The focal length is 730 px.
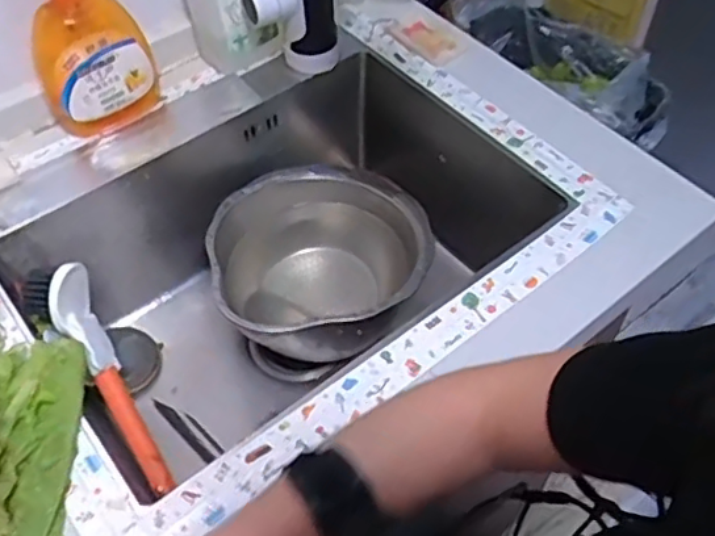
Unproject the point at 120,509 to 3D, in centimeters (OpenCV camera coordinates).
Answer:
(-16.5, 16.8, 51.2)

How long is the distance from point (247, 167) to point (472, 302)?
323mm

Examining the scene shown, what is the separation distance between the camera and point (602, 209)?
2.213 feet

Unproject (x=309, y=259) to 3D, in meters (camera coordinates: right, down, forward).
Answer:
(-0.054, -0.010, 0.830)

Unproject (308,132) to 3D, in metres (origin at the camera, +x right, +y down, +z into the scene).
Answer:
(-0.064, -0.177, 0.955)

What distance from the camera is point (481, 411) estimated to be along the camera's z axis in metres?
0.418

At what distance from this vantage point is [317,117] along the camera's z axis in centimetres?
91.9

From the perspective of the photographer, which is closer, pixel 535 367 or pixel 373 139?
pixel 535 367

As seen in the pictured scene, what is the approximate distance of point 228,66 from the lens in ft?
2.559

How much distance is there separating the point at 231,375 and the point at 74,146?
0.937ft

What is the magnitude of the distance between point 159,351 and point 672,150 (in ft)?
2.866

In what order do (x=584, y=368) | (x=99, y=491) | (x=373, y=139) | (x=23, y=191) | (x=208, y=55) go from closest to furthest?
1. (x=584, y=368)
2. (x=99, y=491)
3. (x=23, y=191)
4. (x=208, y=55)
5. (x=373, y=139)

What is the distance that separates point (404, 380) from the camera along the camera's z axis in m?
0.572

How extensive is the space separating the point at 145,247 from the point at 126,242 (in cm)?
2.3

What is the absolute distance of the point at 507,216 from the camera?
880 millimetres

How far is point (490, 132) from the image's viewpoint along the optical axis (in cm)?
72.8

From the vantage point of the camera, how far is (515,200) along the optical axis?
0.840 meters

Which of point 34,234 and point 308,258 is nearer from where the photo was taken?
point 34,234

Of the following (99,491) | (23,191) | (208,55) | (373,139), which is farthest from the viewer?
(373,139)

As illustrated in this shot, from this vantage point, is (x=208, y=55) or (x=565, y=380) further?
(x=208, y=55)

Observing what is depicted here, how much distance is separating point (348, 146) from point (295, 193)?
145 mm

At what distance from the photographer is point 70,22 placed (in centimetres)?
66.3

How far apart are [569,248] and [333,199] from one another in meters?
0.291
